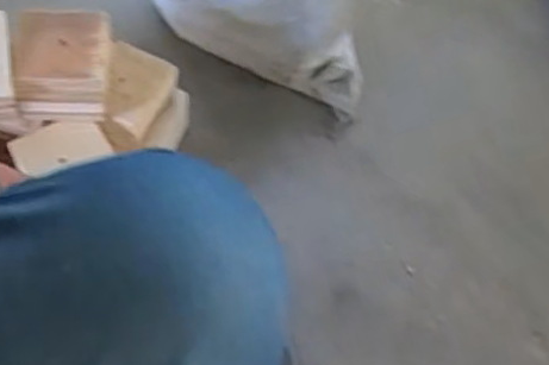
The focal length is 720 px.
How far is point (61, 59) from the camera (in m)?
0.717
